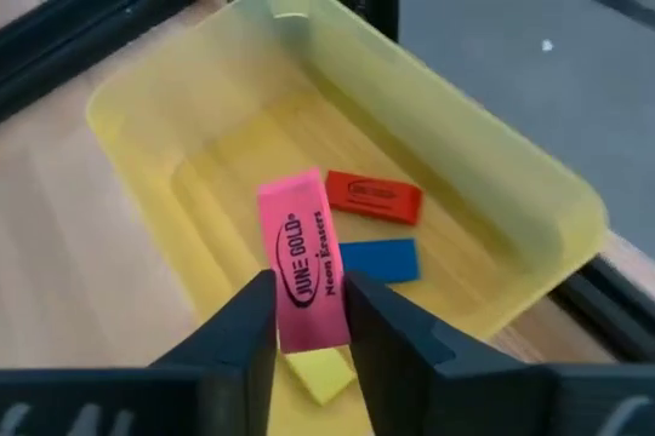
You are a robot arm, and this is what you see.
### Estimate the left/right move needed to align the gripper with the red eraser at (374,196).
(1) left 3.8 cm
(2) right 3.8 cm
2

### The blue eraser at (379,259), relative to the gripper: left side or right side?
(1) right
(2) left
1

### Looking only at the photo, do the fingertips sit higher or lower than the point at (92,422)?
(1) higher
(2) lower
1

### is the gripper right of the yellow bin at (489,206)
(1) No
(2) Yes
1

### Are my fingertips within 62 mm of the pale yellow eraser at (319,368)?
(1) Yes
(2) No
2

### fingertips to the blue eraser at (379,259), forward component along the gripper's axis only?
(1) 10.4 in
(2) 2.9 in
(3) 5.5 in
2

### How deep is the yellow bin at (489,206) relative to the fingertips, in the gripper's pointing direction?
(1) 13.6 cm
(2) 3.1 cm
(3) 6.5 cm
3

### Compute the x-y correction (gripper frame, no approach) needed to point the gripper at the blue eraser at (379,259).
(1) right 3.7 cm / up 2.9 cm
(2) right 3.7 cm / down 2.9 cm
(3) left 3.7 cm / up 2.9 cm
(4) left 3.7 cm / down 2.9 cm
2

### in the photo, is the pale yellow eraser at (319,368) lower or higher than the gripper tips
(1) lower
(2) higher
1

